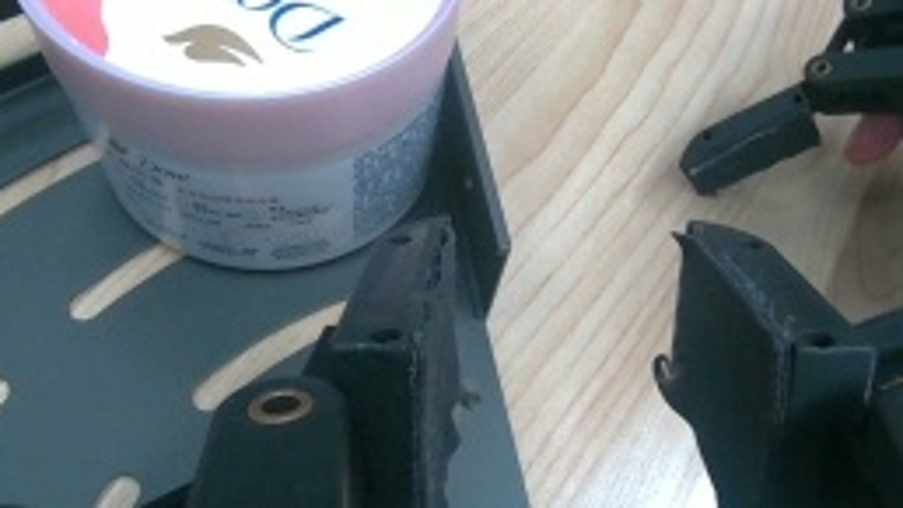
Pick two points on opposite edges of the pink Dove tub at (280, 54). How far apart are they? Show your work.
True span ≈ 8.3 cm
Edges: (43, 54), (449, 54)
Apparent span = 449 - 43 = 406 px
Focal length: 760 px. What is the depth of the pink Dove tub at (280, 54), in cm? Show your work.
Depth = focal length * true span / apparent span = 760 * 8.3 / 406 = 15.5 cm
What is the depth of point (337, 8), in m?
0.159
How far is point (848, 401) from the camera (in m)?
0.074
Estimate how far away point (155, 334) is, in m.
0.189
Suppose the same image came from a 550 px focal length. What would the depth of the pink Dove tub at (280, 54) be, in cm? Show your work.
Depth = focal length * true span / apparent span = 550 * 8.3 / 406 = 11.2 cm
